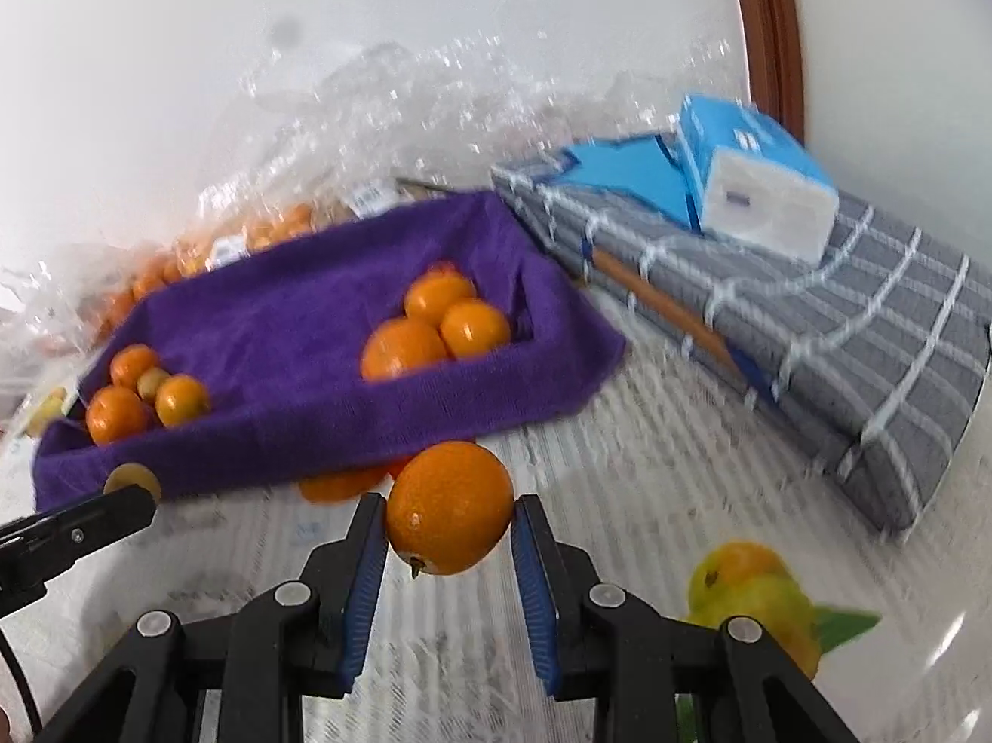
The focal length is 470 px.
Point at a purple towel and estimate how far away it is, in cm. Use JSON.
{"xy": [274, 331], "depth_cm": 30.7}
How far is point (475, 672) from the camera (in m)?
0.128
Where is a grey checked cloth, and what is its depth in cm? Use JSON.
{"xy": [845, 382], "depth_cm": 12.4}
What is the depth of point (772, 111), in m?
0.390
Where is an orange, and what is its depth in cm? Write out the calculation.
Pixel: (450, 501)
Endpoints: (394, 548), (504, 467)
Span in pixels = √((504 − 394)² + (548 − 467)²) = 137 px
True span ≈ 3.4 cm
Depth = focal length × true span / span in pixels = 470 × 3.4 / 137 = 11.7 cm
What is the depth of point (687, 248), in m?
0.198
